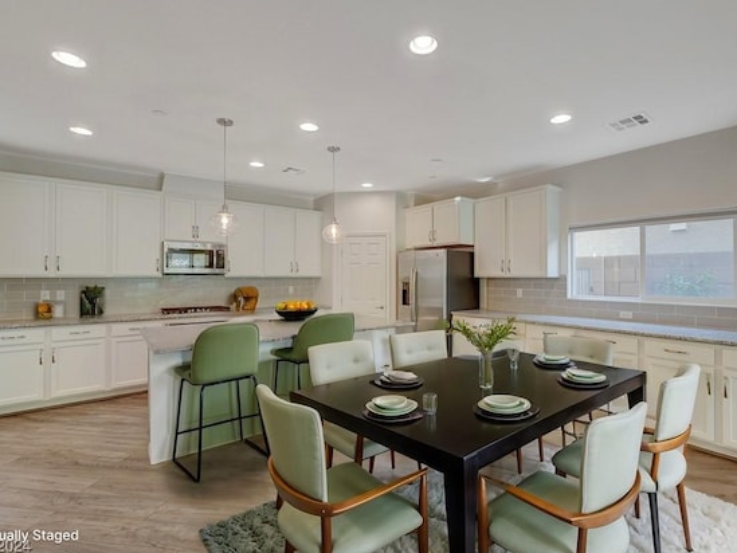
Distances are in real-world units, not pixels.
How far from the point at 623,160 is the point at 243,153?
13.0 ft

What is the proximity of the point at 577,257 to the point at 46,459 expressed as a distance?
5328 mm

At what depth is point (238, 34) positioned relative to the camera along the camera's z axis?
2.11 m

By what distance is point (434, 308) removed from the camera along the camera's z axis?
16.8 ft

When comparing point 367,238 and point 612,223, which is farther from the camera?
point 367,238

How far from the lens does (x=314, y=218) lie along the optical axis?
6295 mm

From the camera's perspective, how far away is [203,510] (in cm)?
238

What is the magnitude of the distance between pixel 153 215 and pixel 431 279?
357 cm

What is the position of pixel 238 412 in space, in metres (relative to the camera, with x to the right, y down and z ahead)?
(-1.07, 1.13, 3.33)

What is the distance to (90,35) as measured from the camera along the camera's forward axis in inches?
85.6

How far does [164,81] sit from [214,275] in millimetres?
3307

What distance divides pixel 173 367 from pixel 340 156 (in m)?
2.58

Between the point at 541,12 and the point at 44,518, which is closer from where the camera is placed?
the point at 541,12

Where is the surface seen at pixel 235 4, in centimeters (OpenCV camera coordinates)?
(-62, -128, 189)

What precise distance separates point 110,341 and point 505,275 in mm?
4610

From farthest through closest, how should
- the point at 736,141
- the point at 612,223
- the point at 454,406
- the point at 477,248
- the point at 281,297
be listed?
the point at 281,297, the point at 477,248, the point at 612,223, the point at 736,141, the point at 454,406

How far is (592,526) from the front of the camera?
4.19 feet

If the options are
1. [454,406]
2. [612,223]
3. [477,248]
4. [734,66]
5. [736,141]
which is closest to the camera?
[454,406]

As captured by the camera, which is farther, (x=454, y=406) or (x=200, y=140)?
(x=200, y=140)

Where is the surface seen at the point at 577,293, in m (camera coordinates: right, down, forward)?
(2.44, 0.19, 4.50)

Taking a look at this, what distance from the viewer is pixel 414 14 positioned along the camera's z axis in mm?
1920

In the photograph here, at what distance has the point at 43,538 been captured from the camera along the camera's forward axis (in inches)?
85.6

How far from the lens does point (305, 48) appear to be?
2238 mm
